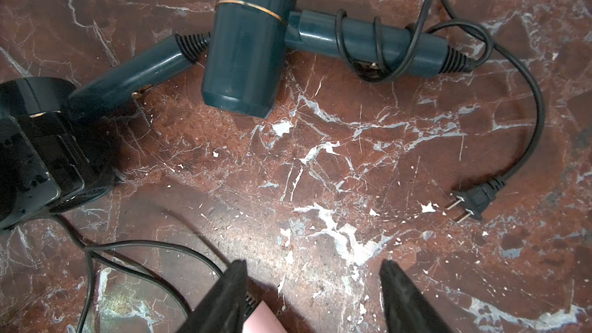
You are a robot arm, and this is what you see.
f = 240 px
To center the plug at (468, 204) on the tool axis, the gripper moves 13.4 centimeters to the right and 5.5 centimeters down.
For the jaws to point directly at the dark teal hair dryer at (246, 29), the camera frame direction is up.
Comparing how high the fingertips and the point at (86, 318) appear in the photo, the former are higher.
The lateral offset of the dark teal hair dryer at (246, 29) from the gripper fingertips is 5.3 centimeters to the left.
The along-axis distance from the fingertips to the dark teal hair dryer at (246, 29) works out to 14.2 centimeters.
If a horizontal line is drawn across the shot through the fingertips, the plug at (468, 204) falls above it.
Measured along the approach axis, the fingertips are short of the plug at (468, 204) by 9.8 centimeters.
